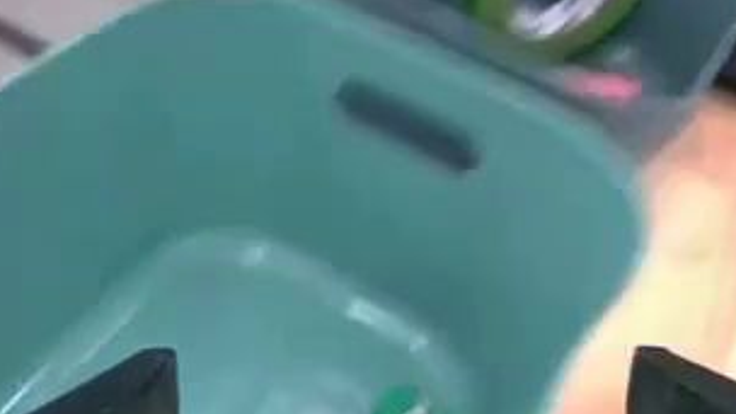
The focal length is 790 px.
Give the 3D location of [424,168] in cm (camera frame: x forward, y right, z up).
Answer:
(30.0, 2.1, 1.4)

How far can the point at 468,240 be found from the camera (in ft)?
0.996

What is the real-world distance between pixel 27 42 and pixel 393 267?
64.61 inches

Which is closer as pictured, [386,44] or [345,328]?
[386,44]

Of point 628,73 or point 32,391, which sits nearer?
point 32,391

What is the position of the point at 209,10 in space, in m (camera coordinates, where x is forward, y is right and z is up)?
(0.285, -0.058, 0.071)

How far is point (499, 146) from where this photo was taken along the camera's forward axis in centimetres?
28.2

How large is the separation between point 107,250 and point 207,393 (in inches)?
2.68

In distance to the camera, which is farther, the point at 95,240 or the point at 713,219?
the point at 713,219

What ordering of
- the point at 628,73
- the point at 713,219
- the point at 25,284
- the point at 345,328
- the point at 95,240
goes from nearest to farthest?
the point at 25,284 → the point at 95,240 → the point at 345,328 → the point at 713,219 → the point at 628,73

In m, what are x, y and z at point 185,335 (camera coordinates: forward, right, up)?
(0.314, -0.075, -0.052)

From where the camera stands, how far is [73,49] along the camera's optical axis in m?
0.246

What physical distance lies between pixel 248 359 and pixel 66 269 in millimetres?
79

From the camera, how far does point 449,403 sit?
0.317 meters

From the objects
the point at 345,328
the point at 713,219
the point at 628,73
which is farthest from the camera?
the point at 628,73

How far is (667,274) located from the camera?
0.403m

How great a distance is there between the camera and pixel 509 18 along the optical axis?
0.471 meters

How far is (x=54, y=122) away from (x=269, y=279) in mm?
124

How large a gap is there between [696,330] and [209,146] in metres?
0.245

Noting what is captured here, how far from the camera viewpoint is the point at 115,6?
1.887 meters

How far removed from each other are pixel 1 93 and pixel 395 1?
0.483 feet

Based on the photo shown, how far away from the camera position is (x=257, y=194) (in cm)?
33.7

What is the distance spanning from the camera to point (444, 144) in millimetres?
296
